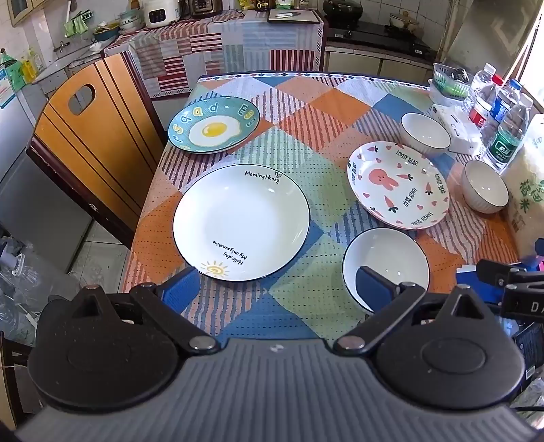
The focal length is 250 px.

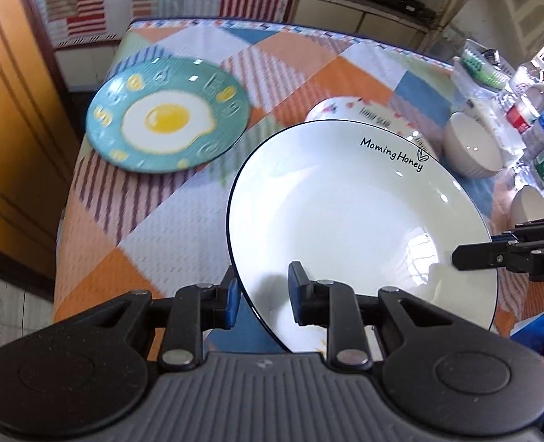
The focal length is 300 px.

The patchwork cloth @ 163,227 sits 11.2 inches from the camera.
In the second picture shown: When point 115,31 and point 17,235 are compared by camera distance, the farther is point 115,31.
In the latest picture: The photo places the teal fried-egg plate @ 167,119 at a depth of 13.3 inches.
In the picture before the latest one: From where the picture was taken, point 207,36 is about 45.2 inches away.
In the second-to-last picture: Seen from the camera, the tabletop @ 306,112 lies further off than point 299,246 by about 9.0 inches.
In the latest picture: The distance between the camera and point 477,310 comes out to 6.4 inches.
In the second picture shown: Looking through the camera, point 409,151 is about 8.6 inches away.
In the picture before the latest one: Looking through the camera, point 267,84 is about 25.8 inches away.
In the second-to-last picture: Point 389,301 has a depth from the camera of 3.7 inches.
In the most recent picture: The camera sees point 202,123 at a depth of 13.6 inches.
